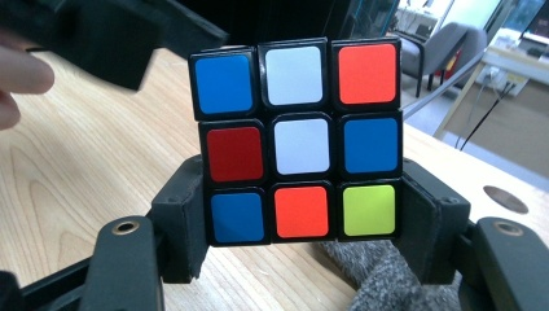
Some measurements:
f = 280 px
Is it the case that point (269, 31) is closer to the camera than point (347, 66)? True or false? false
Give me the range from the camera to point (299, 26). 53.5 inches
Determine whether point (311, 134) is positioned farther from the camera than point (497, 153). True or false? false
